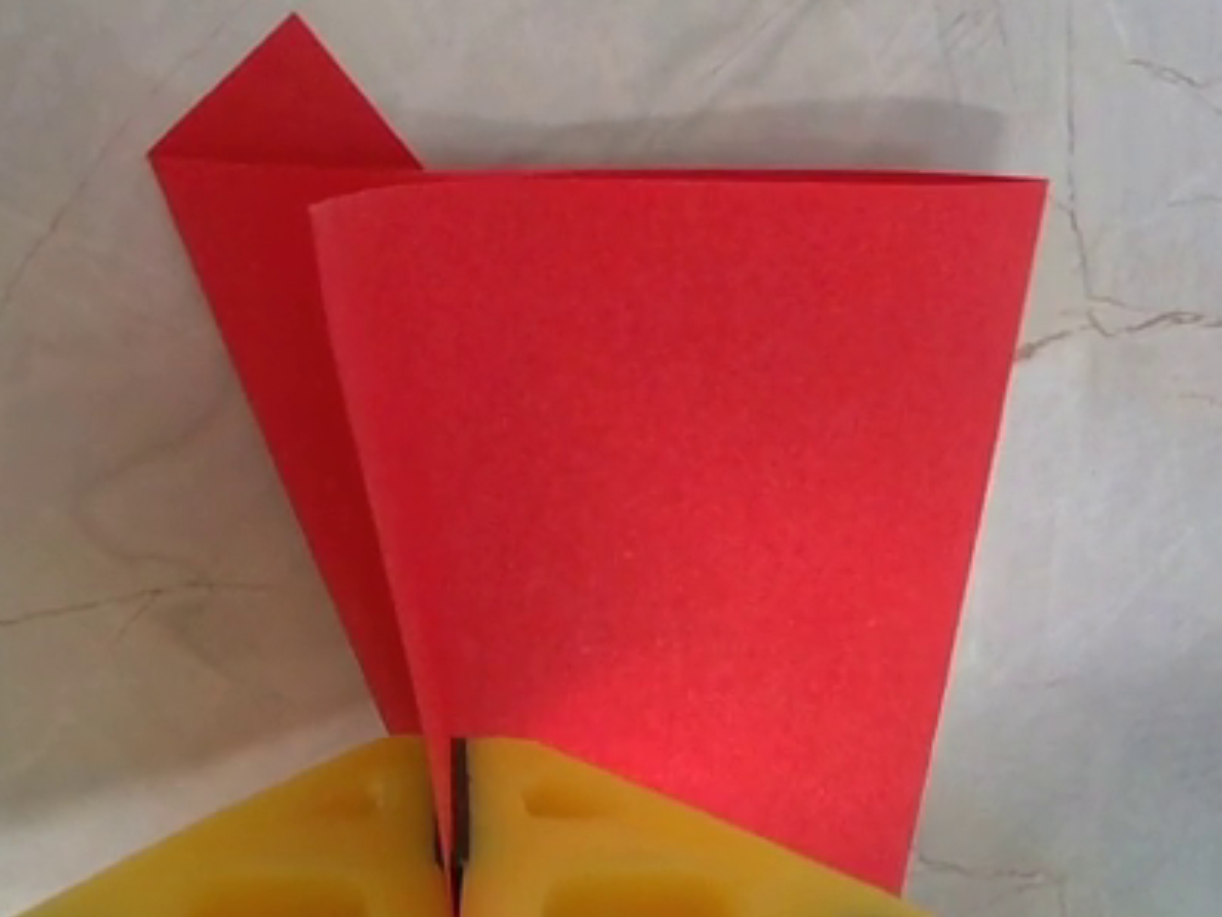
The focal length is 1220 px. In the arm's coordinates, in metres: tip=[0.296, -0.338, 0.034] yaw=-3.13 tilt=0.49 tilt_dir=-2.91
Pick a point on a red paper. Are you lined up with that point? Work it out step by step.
Red paper: at (683, 436)
Spot straight below the gripper: (376, 703)
Offset right in the image ≈ 0.028 m
Offset up in the image ≈ 0.021 m
Image right, in the arm's axes = (cos(yaw), sin(yaw)) = (cos(-3.13), sin(-3.13)) = (-1.000, -0.012)
Image up, in the arm's axes = (-sin(yaw), cos(yaw)) = (0.012, -1.000)
Move = offset right × image right + offset up × image up = 0.028 × (-1.000, -0.012) + 0.021 × (0.012, -1.000) = (-0.028, -0.021) m
Target = tip + move = (0.296, -0.338) + (-0.028, -0.021) = (0.268, -0.359) m
Length of the move = √((-0.028)² + (-0.021)²) = 0.035 m
Lined up (within 0.02 m)? 0.035 ≥ 0.02, so no
